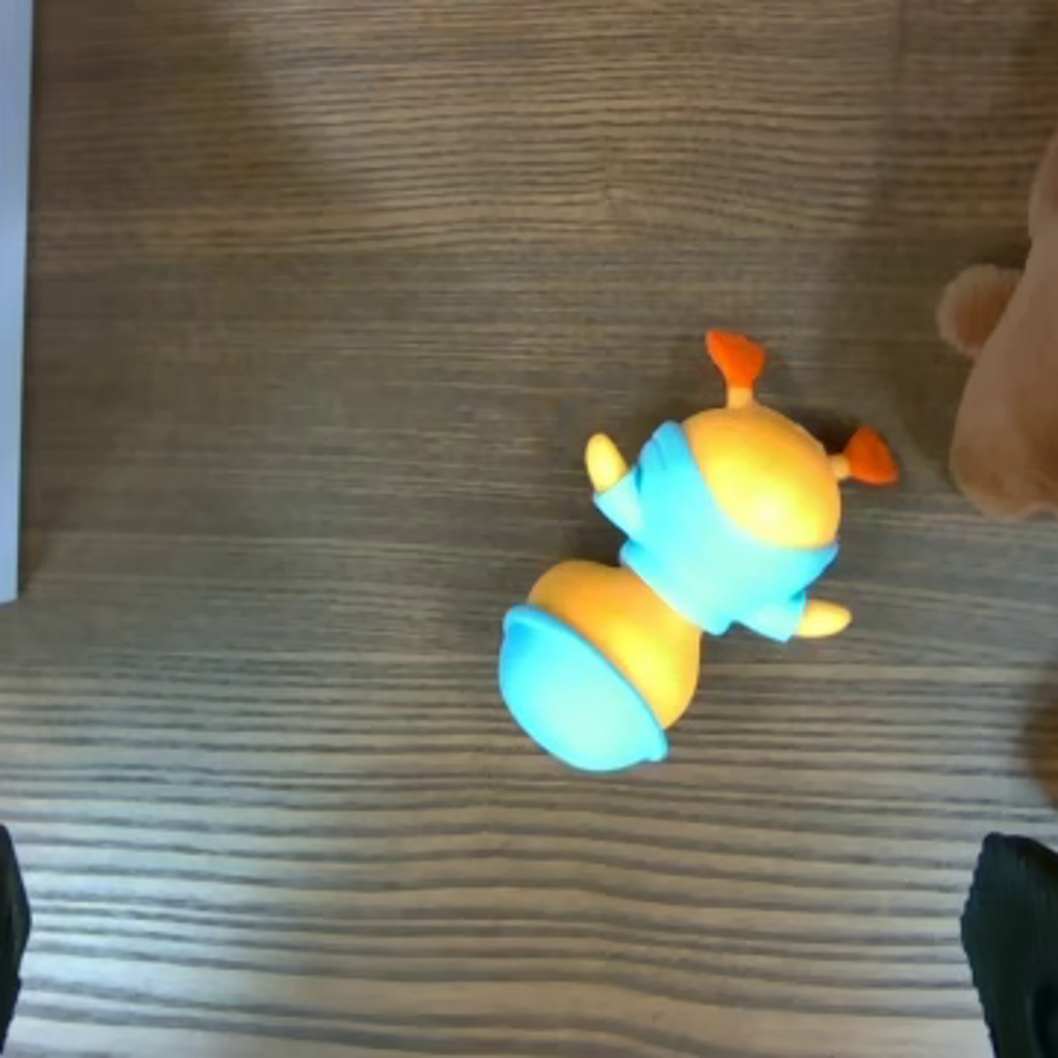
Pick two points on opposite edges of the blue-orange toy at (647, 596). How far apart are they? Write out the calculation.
Actual size: about 10.0 cm
Endpoints: (516, 714), (818, 443)
Size in the image = sqrt((818 - 516)^2 + (714 - 443)^2) = 406 px
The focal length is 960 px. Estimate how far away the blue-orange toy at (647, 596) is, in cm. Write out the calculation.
Distance from the camera = focal length * actual size / size in the image = 960 * 10.0 / 406 = 23.6 cm
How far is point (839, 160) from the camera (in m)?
0.26
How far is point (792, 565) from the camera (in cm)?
22.7
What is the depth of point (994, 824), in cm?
27.1
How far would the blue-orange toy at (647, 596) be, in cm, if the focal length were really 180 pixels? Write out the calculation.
Distance from the camera = focal length * actual size / size in the image = 180 * 10.0 / 406 = 4.4 cm
